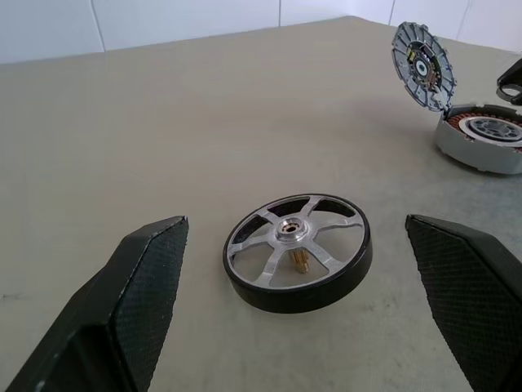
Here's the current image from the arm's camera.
What does the lid at <422, 67> measure lengthwise? Report lengths in meters. Number only.
0.078

Before I pick it up, is the lid at <422, 67> wider than 0.07 metres?
No

Could you tell me the width of the wheel at <292, 230>? Report lengths in meters. Number only.
0.075

How much is the distance from the wheel at <292, 230> to the lid at <422, 67>? Report lengths in meters. Number only.
0.202

